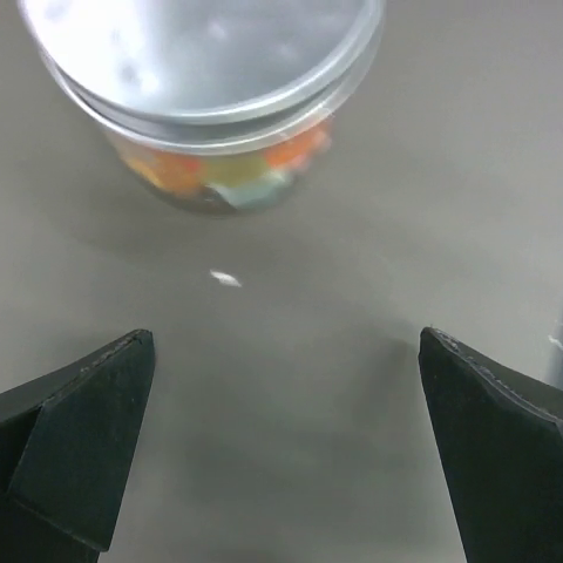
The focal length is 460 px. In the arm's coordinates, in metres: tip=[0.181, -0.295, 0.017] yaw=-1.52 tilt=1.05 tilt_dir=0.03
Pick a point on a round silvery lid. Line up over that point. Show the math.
Round silvery lid: at (185, 61)
Going straight down, the gripper lands at: (284, 341)
Error right in the picture ~ -0.022 m
Error up in the picture ~ 0.054 m
Picture right, in the arm's axes = (cos(yaw), sin(yaw)) = (cos(-1.52), sin(-1.52)) = (0.051, -0.999)
Picture up, in the arm's axes = (-sin(yaw), cos(yaw)) = (0.999, 0.051)
Move = error right * picture right + error up * picture up = -0.022 * (0.051, -0.999) + 0.054 * (0.999, 0.051) = (0.053, 0.025) m
Target = tip + move = (0.181, -0.295) + (0.053, 0.025) = (0.234, -0.270) m
Distance to move = sqrt(0.053**2 + 0.025**2) = 0.059 m
Lined up already (within 0.02 m)? 0.059 >= 0.02, so no
